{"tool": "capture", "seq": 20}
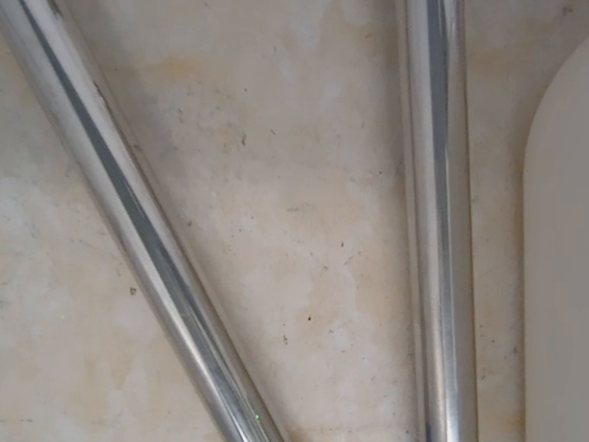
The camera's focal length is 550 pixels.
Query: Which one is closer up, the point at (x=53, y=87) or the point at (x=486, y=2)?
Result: The point at (x=53, y=87)
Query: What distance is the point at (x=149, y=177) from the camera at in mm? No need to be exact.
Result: Approx. 188 mm
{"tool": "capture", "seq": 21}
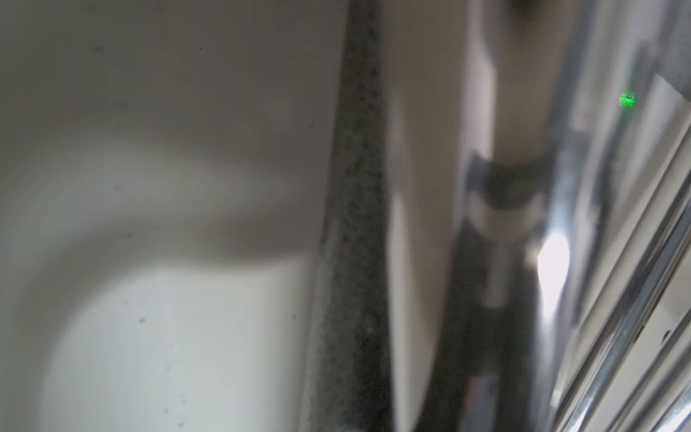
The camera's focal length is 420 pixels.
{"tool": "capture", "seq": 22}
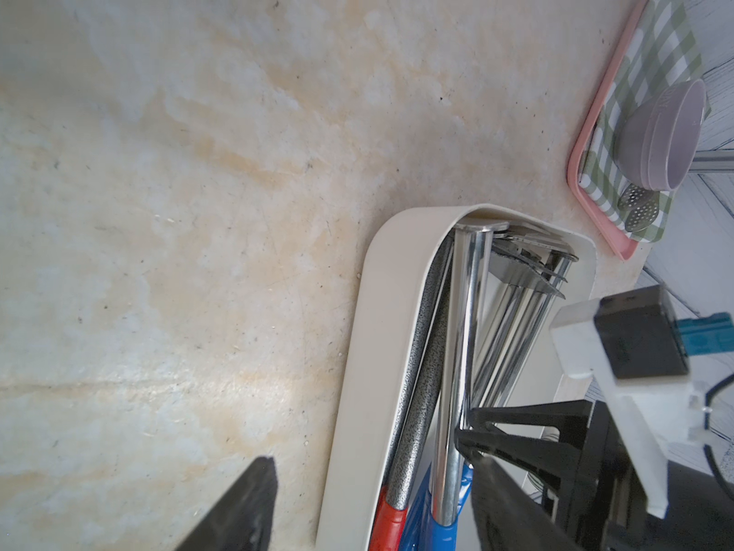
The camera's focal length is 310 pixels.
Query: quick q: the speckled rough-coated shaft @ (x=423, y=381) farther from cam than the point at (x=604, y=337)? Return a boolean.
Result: True
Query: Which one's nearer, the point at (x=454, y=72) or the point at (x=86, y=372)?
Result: The point at (x=86, y=372)
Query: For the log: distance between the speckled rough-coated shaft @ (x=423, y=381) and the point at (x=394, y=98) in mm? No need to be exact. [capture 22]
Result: Approx. 191 mm
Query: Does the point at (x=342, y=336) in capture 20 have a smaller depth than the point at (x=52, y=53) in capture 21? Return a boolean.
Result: False
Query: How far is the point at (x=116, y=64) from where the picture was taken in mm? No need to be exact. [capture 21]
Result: Approx. 71 mm
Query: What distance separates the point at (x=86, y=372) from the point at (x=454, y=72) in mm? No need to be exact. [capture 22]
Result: Approx. 314 mm
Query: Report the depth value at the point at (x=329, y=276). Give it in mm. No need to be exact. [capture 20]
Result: Approx. 209 mm
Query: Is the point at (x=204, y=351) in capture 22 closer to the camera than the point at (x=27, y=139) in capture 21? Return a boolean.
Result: False
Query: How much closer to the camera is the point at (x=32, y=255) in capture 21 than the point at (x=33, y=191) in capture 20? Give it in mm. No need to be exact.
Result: 122 mm
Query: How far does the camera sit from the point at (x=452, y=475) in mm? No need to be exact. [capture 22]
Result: Approx. 210 mm
